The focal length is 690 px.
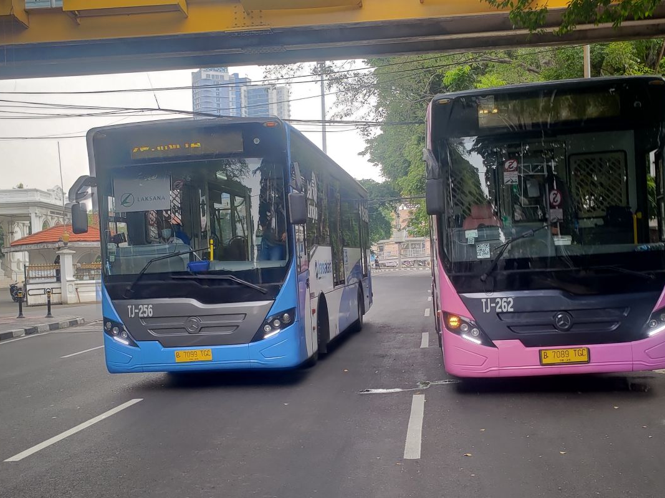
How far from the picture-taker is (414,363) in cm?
1008

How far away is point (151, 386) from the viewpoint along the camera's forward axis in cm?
917

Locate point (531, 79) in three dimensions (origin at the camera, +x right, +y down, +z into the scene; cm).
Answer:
(652, -555, 2244)

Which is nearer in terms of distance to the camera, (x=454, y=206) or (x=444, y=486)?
(x=444, y=486)

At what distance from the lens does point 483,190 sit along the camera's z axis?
7283 mm

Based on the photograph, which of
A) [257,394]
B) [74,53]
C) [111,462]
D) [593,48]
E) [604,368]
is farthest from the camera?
[593,48]

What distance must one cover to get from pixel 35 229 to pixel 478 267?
47755mm

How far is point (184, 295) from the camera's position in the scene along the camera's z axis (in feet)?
26.8

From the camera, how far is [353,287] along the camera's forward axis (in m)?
13.7

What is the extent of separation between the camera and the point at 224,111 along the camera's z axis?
22.9 meters

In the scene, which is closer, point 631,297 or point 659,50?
point 631,297

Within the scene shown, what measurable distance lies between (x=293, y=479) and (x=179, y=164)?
465 centimetres

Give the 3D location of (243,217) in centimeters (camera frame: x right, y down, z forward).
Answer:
(-106, -38, 819)

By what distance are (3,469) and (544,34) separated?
387 inches

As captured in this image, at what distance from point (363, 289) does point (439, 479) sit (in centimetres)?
1050

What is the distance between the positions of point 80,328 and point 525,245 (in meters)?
16.5

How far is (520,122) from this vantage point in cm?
734

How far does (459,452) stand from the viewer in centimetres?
541

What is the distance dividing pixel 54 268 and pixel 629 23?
88.8ft

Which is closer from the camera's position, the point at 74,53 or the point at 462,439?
the point at 462,439

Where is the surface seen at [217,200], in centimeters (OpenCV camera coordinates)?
(-139, -59, 824)

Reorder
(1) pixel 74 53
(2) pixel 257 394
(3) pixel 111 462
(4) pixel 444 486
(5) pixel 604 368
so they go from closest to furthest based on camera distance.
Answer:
(4) pixel 444 486
(3) pixel 111 462
(5) pixel 604 368
(2) pixel 257 394
(1) pixel 74 53

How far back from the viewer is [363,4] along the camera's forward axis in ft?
34.4
